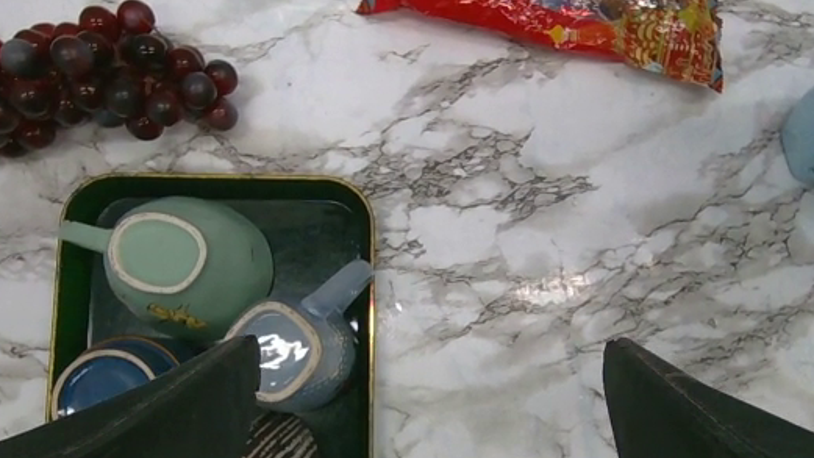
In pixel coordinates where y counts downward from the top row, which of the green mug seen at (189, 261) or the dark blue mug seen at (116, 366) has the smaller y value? The green mug
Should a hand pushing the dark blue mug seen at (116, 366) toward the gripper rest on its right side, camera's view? No
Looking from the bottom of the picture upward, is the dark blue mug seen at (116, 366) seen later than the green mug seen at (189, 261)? No
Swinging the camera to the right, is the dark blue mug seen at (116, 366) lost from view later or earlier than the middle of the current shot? Earlier
